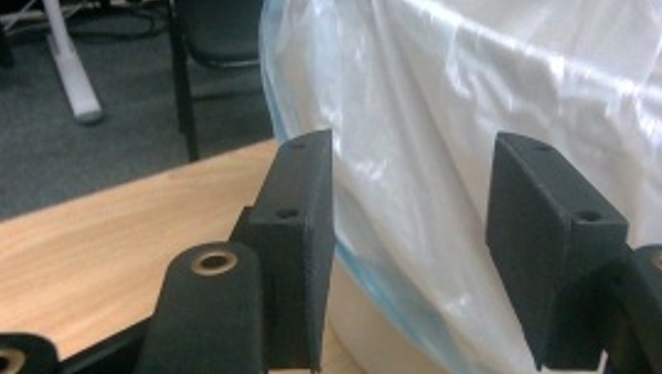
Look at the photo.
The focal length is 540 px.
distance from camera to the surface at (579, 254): 7 cm
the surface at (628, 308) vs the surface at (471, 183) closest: The surface at (628, 308)
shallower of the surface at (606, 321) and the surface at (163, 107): The surface at (606, 321)
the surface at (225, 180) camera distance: 46 cm
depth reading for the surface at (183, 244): 40 cm
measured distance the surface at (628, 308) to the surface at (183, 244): 36 cm
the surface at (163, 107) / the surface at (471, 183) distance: 151 cm
